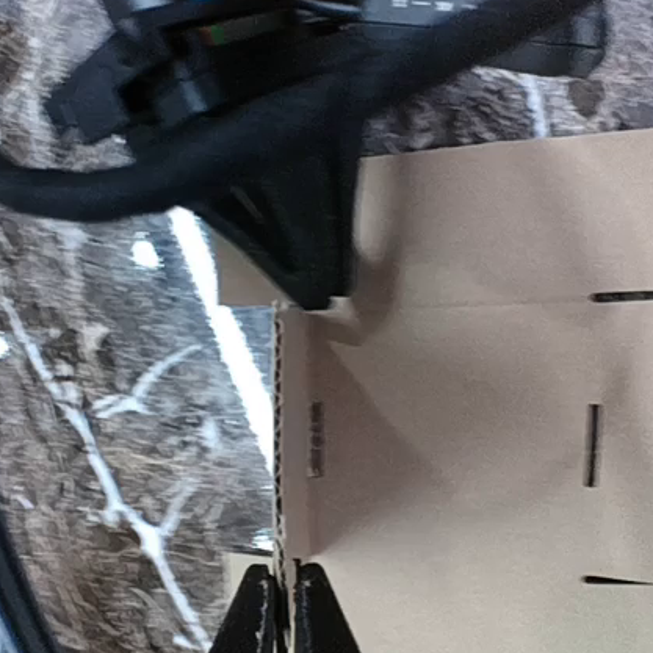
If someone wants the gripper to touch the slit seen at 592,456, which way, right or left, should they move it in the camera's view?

right

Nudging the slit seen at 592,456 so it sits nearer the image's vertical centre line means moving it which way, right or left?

left

